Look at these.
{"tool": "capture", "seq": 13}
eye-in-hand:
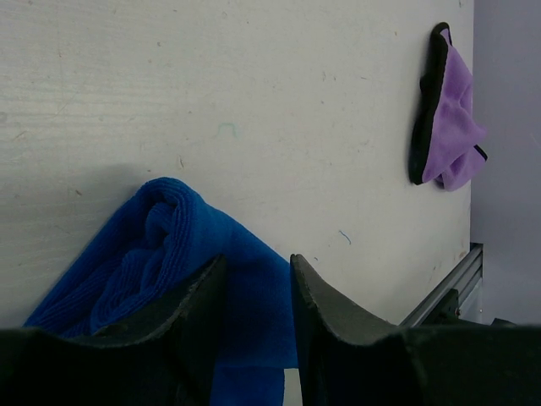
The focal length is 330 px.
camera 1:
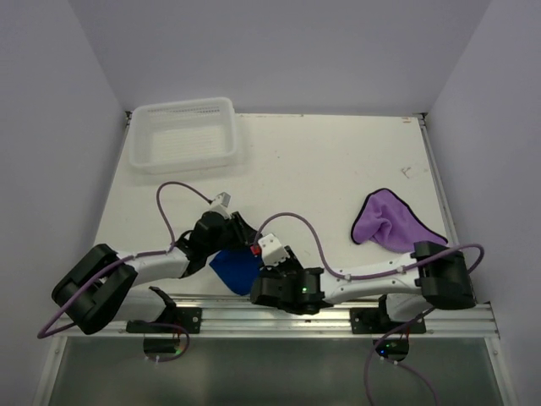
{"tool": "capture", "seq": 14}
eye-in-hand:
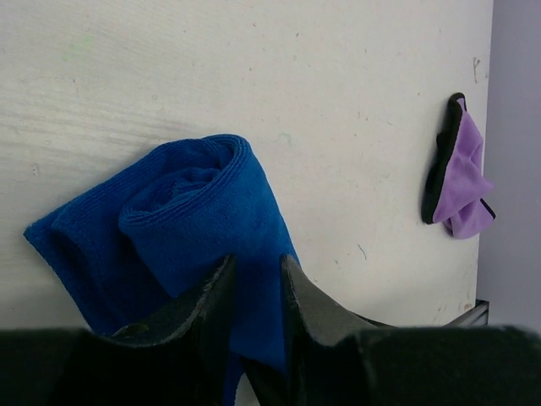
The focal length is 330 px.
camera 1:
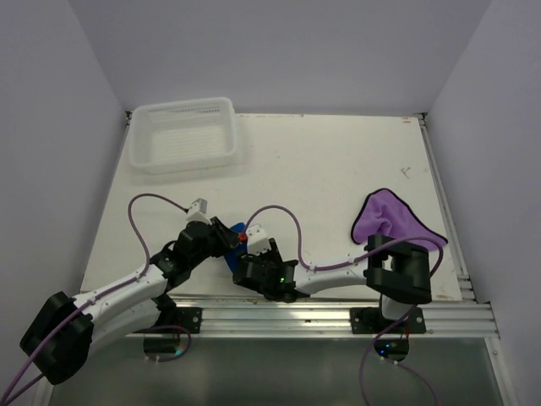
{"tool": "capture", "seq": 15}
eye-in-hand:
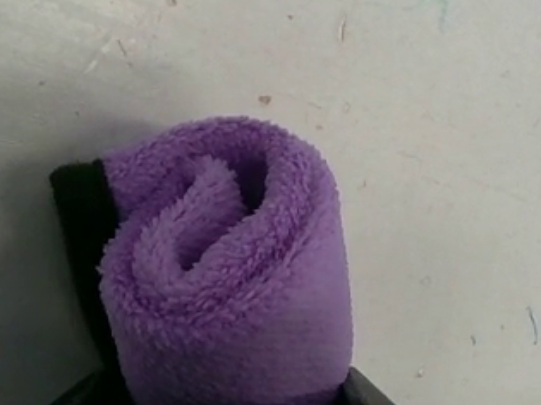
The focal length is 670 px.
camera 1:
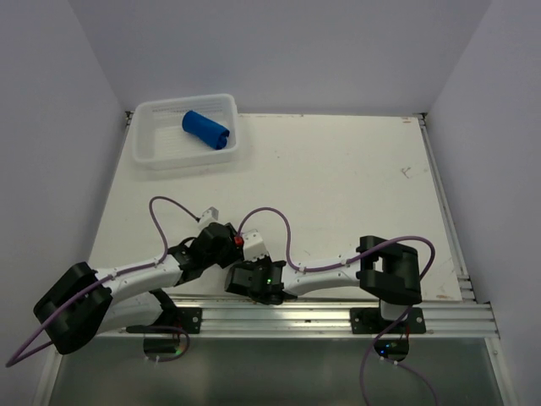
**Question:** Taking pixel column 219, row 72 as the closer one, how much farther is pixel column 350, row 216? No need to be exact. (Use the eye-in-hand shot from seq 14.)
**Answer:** Around 0.11 metres deeper.

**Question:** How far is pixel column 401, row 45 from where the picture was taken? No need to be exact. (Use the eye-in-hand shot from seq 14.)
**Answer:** The depth is 0.37 metres.

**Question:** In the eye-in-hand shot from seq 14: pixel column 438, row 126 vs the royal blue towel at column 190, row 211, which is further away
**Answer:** My answer is pixel column 438, row 126.

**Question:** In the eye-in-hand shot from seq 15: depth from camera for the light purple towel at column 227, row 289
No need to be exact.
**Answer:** Somewhere near 0.10 metres.

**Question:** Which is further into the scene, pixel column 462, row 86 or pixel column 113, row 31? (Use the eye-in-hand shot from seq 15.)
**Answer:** My answer is pixel column 462, row 86.

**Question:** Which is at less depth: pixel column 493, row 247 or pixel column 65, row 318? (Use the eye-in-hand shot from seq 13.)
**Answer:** Pixel column 65, row 318 sits closer.

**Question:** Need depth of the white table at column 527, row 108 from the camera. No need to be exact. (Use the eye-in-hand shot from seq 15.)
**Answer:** That's 0.24 metres.

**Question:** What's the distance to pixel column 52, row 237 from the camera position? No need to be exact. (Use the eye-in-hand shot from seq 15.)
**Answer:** Approximately 0.13 metres.

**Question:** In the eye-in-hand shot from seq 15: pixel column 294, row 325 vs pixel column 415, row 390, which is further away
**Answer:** pixel column 415, row 390

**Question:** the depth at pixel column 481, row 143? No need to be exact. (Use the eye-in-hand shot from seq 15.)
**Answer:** It's roughly 0.22 metres from the lens.

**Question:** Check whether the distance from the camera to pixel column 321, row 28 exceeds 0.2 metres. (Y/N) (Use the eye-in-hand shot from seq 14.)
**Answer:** Y.

